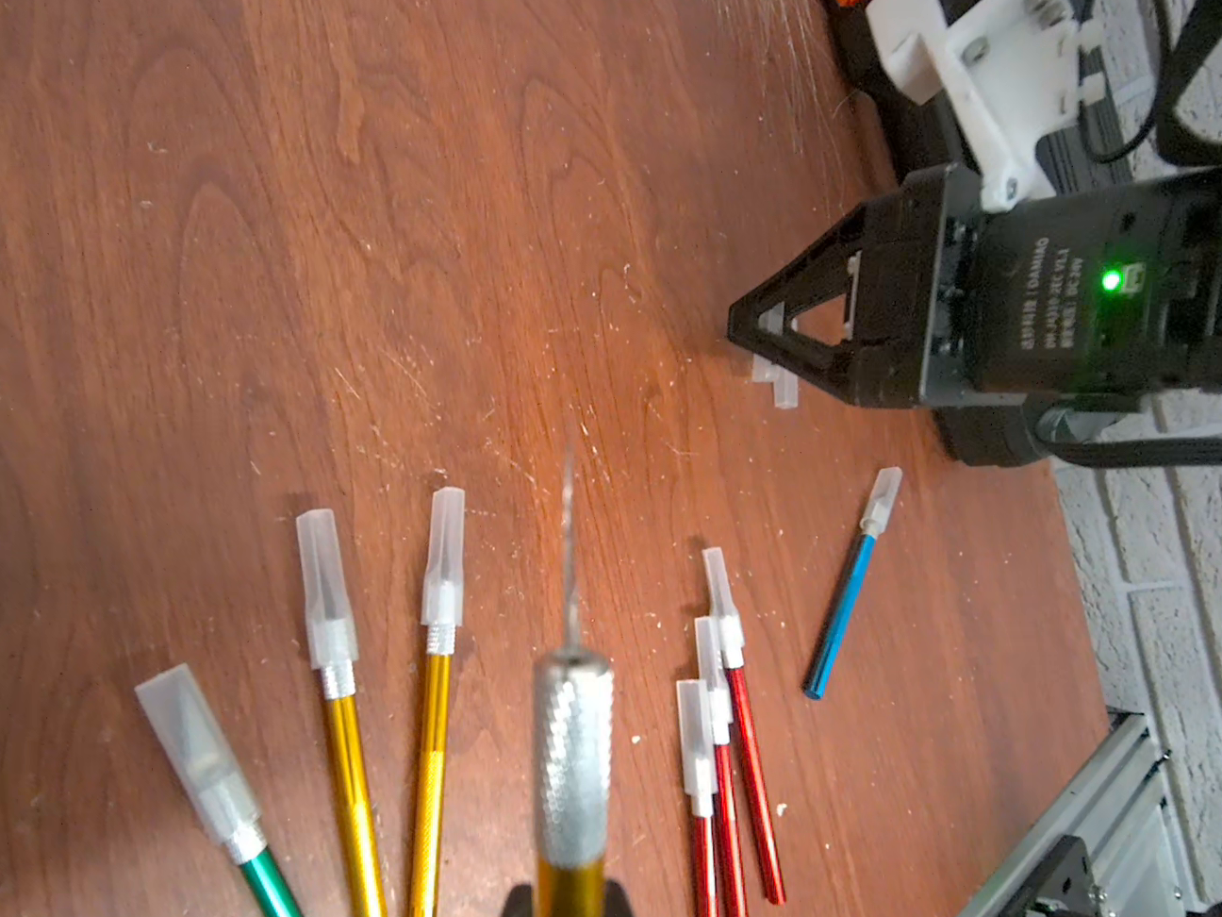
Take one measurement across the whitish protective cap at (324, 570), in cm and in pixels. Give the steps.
Physical size ≈ 4.0 cm
Edge pixels: (319, 510), (334, 664)
Apparent size = √((334 − 319)² + (664 − 510)²) = 155 px
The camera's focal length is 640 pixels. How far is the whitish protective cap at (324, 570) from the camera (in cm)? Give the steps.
Distance from the camera = focal length × physical size / apparent size = 640 × 4.0 / 155 = 16.5 cm
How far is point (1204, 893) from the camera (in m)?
0.569
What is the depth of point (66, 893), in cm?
14.2
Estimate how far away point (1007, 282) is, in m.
0.212
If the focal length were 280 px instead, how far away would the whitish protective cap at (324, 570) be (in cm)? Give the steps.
Distance from the camera = focal length × physical size / apparent size = 280 × 4.0 / 155 = 7.2 cm
